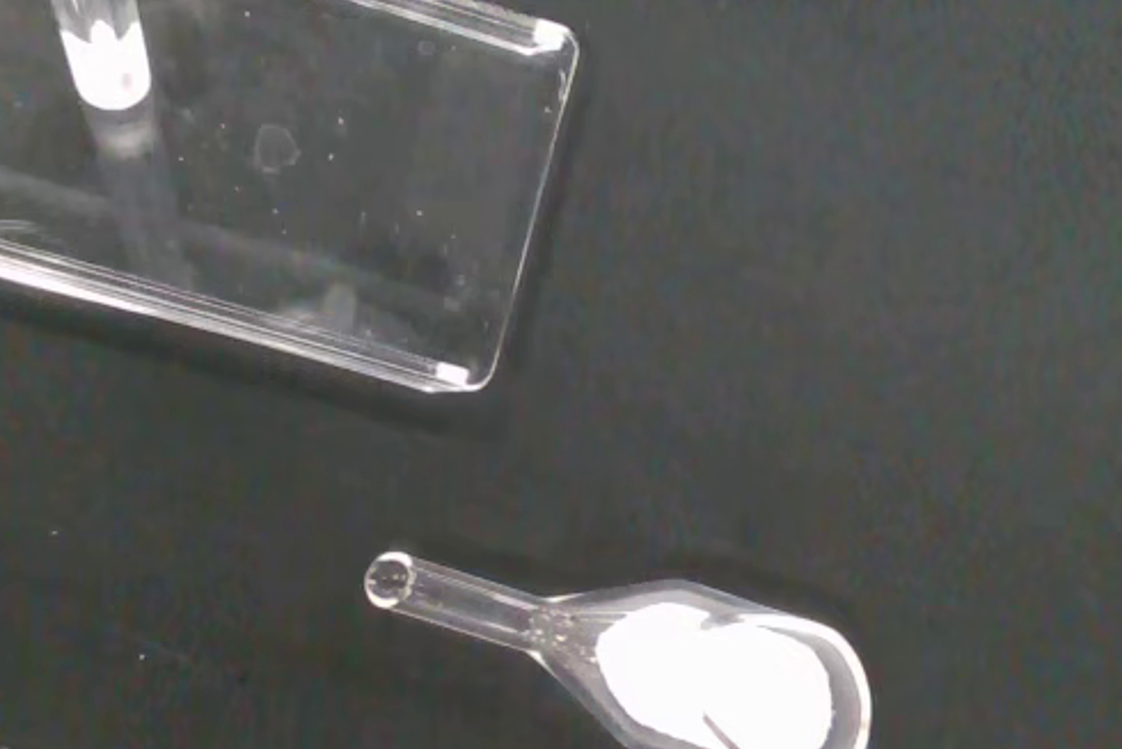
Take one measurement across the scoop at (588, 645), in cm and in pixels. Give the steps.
Actual size ≈ 10.9 cm
Opposite edges: (364, 576), (869, 733)
Size in pixels = √((869 − 364)² + (733 − 576)²) = 529 px
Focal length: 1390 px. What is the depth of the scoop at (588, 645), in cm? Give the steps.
Depth = focal length × actual size ÷ size in pixels = 1390 × 10.9 ÷ 529 = 28.6 cm
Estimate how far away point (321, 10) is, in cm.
33.7
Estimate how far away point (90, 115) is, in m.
0.317
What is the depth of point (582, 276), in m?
0.326
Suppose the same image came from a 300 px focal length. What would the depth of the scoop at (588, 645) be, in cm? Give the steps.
Depth = focal length × actual size ÷ size in pixels = 300 × 10.9 ÷ 529 = 6.2 cm
